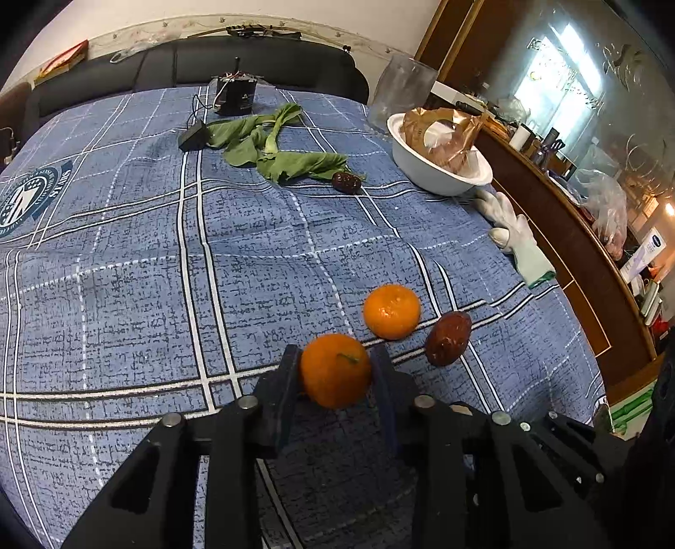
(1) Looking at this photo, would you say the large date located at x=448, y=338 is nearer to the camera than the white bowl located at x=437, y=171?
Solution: yep
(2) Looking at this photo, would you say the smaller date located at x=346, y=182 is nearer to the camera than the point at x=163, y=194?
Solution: nope
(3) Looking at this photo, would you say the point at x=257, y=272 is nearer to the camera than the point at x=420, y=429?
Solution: nope
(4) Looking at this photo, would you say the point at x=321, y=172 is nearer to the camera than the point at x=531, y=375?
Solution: nope
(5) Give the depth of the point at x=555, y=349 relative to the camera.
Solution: 17.0cm
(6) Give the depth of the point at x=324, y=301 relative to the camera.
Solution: 15.2cm
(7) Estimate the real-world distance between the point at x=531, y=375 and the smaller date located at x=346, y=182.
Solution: 23.8cm
